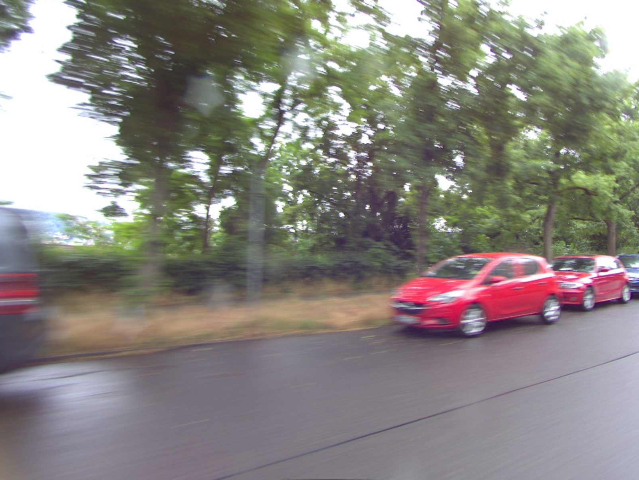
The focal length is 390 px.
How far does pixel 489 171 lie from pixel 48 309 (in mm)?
11185

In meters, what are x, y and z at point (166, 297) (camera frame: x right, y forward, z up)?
(-3.96, 10.31, -1.43)

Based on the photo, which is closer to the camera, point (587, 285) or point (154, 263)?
point (154, 263)

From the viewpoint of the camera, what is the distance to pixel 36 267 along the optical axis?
407 centimetres

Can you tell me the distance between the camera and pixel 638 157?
1668 centimetres

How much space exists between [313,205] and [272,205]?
319 cm

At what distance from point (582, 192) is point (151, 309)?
1744 centimetres

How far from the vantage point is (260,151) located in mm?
15199

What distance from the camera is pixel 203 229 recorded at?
49.1 feet

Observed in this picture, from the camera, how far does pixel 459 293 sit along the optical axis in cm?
692

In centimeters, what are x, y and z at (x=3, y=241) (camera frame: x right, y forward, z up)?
(-283, 362, -2)

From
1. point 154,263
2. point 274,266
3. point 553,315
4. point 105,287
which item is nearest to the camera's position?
point 154,263

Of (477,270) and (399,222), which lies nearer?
(477,270)

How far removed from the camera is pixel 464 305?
7016 mm

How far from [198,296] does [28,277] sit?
7.19m

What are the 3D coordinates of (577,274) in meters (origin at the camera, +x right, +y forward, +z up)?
(6.83, 10.20, -0.87)

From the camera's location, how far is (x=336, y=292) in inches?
478

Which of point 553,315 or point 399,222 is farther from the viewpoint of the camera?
point 399,222

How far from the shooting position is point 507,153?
11542 mm

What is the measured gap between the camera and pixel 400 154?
949 cm

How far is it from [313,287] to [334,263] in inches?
51.9

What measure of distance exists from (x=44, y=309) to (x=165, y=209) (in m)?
2.78

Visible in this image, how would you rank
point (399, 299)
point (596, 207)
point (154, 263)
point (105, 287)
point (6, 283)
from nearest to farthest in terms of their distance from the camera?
point (6, 283) < point (154, 263) < point (399, 299) < point (105, 287) < point (596, 207)
